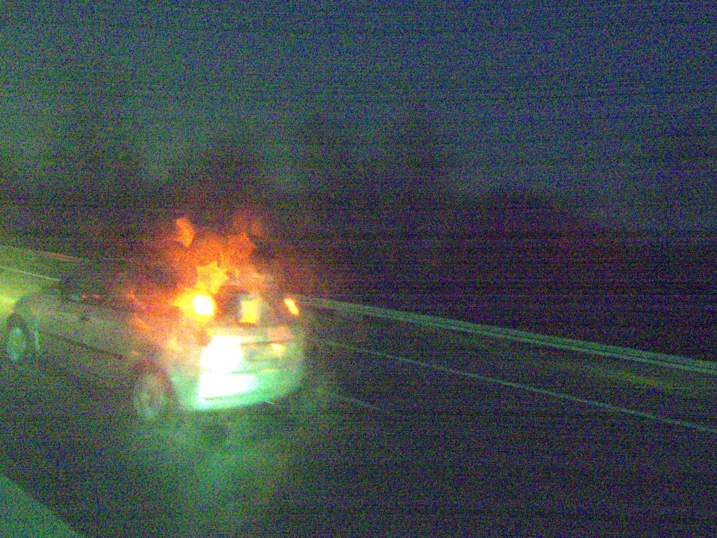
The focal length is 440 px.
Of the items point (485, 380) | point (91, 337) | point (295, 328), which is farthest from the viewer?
point (485, 380)

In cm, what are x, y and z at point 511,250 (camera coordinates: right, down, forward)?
(604, -69, 1754)

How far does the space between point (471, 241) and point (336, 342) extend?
1574 centimetres

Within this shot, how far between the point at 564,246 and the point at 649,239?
172 inches

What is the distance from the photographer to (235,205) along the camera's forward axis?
28011mm

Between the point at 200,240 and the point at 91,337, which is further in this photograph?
the point at 200,240

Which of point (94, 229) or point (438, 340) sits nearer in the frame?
point (438, 340)

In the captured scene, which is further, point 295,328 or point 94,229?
point 94,229

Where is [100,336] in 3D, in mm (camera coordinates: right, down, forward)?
(-2447, 623, 4173)

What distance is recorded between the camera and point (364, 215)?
63.0 feet

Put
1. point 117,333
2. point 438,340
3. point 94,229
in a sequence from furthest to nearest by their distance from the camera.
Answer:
point 94,229
point 438,340
point 117,333

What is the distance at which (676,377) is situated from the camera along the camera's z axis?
1122 centimetres

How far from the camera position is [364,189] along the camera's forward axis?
64.8ft

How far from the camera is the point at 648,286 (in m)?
15.7

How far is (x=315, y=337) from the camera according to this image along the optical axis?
3.25 metres

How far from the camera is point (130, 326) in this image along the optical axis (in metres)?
3.99

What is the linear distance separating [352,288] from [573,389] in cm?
1441

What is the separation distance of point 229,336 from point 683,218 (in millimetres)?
19380

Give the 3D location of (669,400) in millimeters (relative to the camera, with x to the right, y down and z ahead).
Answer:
(6318, 2570, 8935)

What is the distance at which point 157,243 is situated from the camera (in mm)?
30614

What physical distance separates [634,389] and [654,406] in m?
1.62

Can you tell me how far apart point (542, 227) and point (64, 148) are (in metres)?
30.3

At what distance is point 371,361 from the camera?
341 inches
